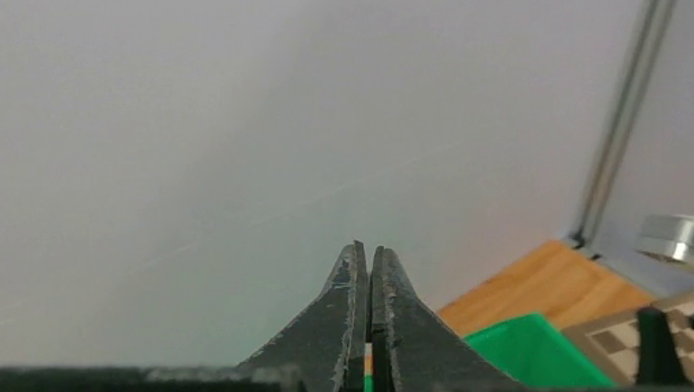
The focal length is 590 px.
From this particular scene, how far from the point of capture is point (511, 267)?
800 mm

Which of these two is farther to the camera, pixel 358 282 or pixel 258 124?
pixel 258 124

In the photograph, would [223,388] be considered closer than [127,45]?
Yes

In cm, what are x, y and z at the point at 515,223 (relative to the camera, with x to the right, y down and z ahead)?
(22.0, 3.6, 76.1)

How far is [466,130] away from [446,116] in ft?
0.142

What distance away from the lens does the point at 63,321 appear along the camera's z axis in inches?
15.34

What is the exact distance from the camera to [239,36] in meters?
0.377

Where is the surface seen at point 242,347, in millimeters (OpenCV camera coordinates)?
(-89, 130, 514)

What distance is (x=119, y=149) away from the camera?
14.19 inches

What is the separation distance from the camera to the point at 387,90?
487 millimetres

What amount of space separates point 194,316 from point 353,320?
393 millimetres

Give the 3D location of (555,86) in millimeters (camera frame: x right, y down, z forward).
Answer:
(239, -125, 663)

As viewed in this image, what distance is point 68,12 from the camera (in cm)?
30.8

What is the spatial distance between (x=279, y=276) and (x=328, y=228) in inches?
2.32

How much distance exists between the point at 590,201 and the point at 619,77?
0.649ft

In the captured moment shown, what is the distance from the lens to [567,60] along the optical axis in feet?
2.148

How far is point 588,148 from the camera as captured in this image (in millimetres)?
799

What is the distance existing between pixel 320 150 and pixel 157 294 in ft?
0.529

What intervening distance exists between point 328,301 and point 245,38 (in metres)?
0.306

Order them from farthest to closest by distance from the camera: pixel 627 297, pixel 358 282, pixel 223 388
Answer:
pixel 627 297, pixel 358 282, pixel 223 388

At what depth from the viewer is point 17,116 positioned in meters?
0.315

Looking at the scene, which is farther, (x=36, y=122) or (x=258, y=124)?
(x=258, y=124)

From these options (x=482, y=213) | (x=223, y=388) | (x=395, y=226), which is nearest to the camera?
(x=223, y=388)
